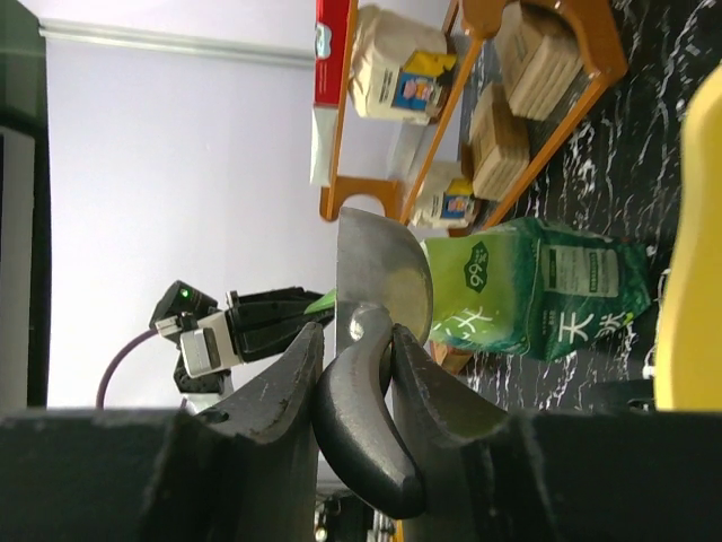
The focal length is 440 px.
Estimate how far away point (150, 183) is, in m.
1.006
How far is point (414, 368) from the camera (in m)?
0.099
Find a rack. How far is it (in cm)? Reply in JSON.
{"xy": [590, 19], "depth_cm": 48.2}
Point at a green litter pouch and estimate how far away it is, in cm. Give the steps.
Position in the image: (533, 287)
Endpoints: (531, 218), (543, 359)
Size in pixels = √((543 − 531)² + (359 − 218)²) = 142 px
Real size ≈ 14.0 cm
Distance = focal length × real size / size in pixels = 440 × 14.0 / 142 = 43.4 cm
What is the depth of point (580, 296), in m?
0.413
